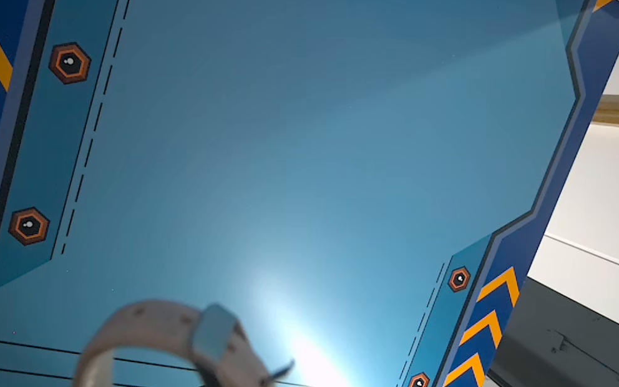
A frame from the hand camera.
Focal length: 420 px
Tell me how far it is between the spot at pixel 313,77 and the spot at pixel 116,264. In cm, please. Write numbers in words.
thirty-six centimetres
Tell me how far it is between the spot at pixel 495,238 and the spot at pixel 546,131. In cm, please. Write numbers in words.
nineteen centimetres
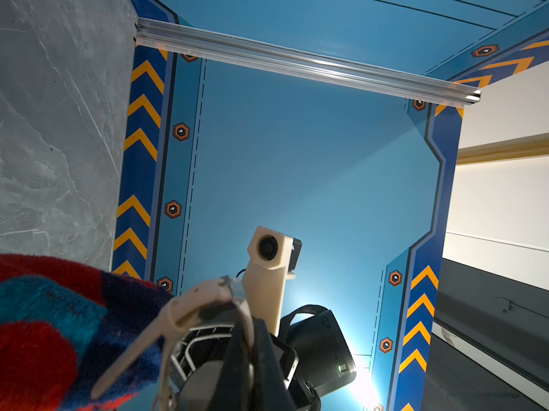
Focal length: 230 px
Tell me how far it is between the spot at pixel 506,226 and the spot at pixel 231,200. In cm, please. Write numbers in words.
one hundred ninety-one centimetres
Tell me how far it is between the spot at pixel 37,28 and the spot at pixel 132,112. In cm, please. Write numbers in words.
thirty-four centimetres
